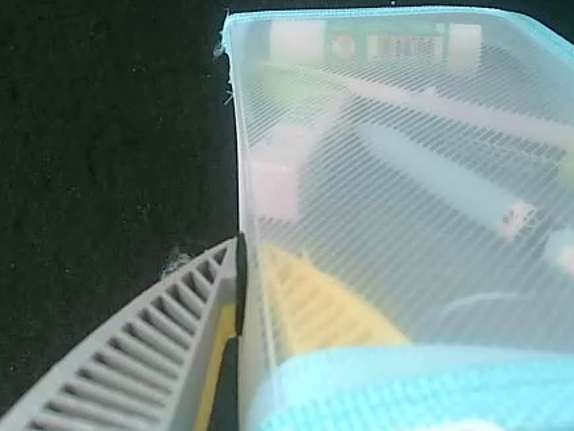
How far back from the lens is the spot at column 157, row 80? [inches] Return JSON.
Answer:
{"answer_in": 10.8}
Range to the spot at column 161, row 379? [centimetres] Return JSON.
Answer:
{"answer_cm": 9.0}
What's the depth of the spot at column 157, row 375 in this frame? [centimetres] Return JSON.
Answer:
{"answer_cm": 9.1}
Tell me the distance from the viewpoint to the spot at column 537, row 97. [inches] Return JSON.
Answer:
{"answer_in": 9.7}
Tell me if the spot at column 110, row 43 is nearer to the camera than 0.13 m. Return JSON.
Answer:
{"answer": false}
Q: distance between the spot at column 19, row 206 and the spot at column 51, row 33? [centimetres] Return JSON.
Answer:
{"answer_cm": 8.1}
